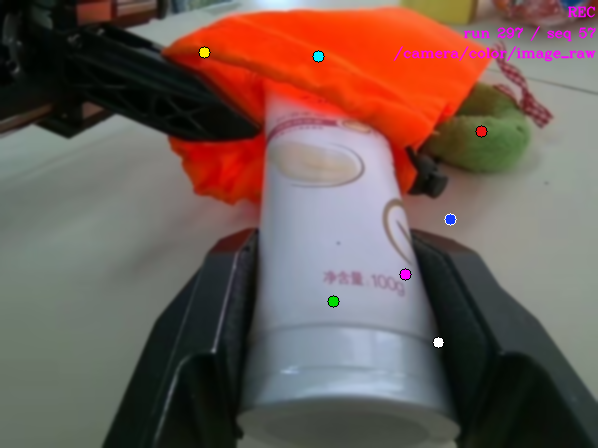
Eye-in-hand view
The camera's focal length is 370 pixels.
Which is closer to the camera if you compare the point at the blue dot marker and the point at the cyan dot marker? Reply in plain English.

The point at the cyan dot marker is nearer the lens.

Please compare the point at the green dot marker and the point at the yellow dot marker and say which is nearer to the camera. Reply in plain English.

The point at the green dot marker is nearer the lens.

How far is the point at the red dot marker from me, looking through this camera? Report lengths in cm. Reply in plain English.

It's 17.0 centimeters away.

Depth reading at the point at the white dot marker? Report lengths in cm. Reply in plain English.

Estimated at 6.9 centimeters.

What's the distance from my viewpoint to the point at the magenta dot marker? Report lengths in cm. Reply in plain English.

Roughly 7.6 centimeters from the viewpoint.

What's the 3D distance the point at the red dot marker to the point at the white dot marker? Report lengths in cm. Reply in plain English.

Looks like 13.5 centimeters.

